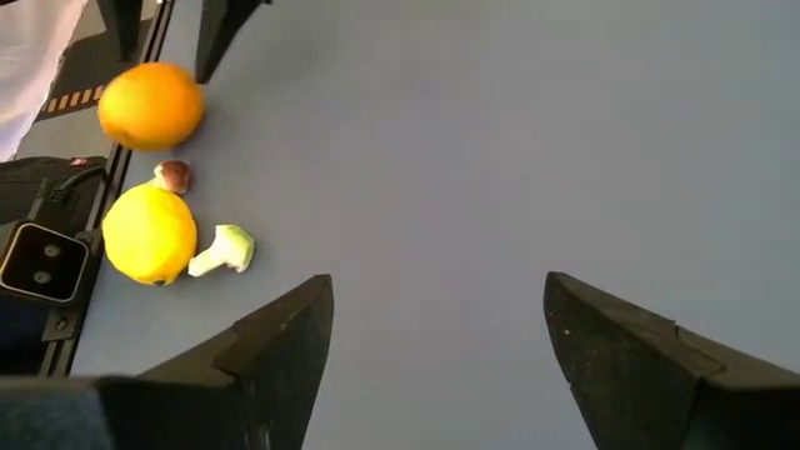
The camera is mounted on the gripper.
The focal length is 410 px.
Q1. Scanning upward from the bottom edge of the image, which of the orange fruit at (151, 99) or the yellow lemon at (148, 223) do you hit first?
A1. The yellow lemon

Q2. If you guide a person facing the camera toward the yellow lemon by clock directions, with 12 straight ahead, is it closer to 9 o'clock or 3 o'clock?
A2. 3 o'clock

Q3. With sorted(objs, key=lambda o: o.x), would the yellow lemon appear after or before a detection at the image's centre column?
A3. Before

